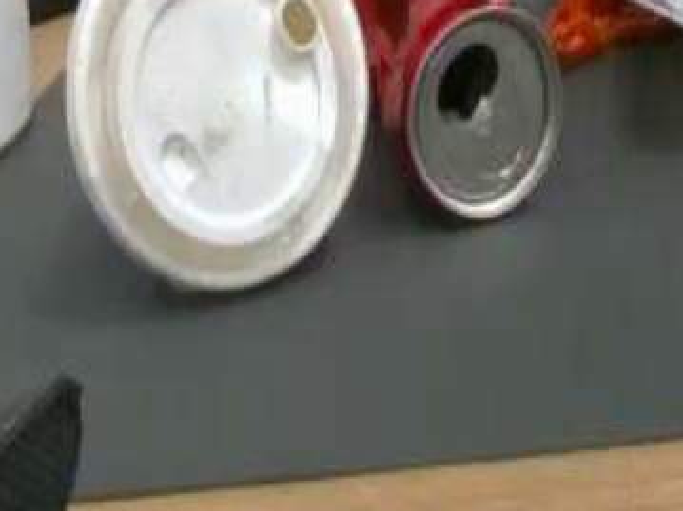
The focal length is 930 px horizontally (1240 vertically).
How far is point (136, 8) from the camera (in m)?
0.257
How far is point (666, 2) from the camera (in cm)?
30.0
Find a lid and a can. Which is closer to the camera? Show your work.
Lid: pixel (219, 71), depth ≈ 26.5 cm
Can: pixel (459, 61), depth ≈ 29.9 cm
Compare the depths: 26.5 < 29.9
Answer: lid
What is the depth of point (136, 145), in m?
0.260
